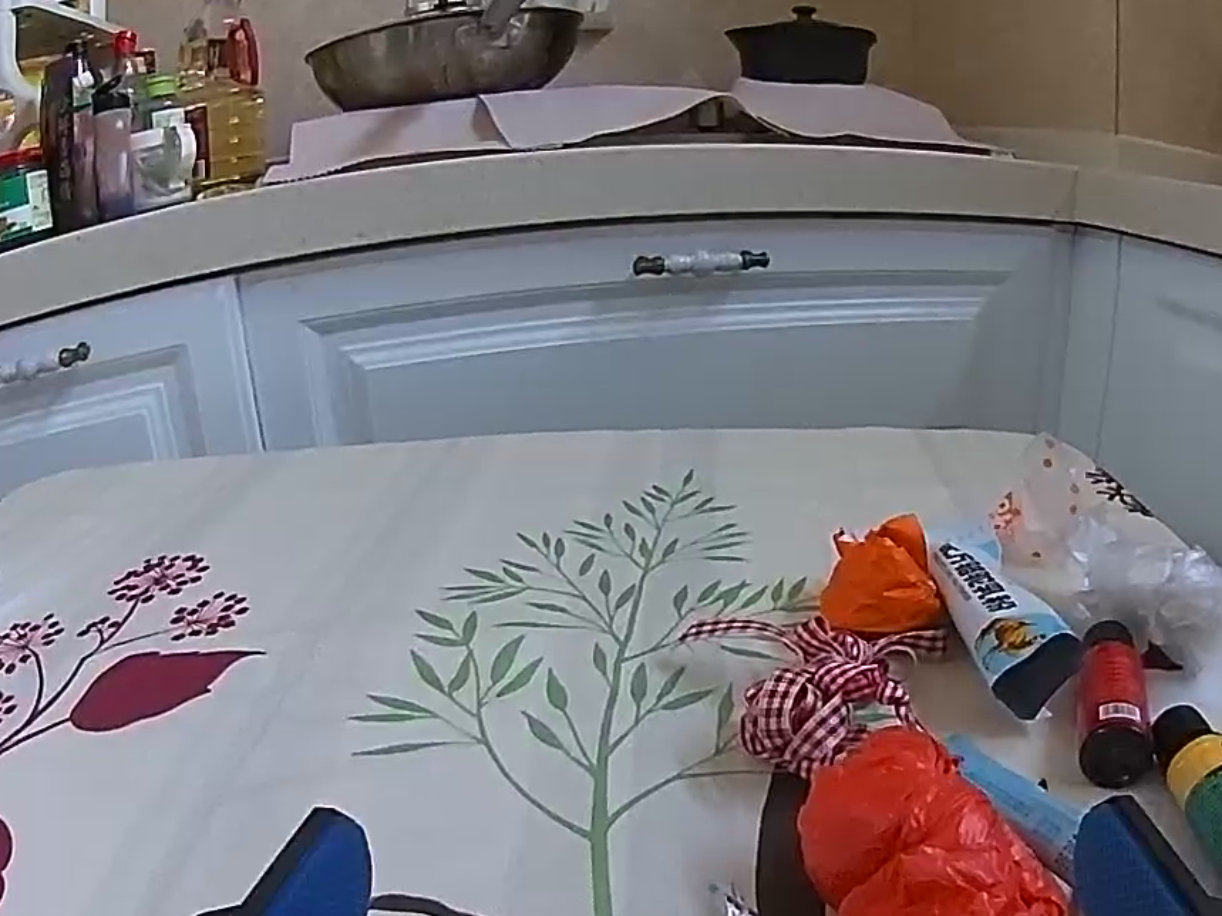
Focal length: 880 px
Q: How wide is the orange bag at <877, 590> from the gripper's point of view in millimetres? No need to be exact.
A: About 38 mm.
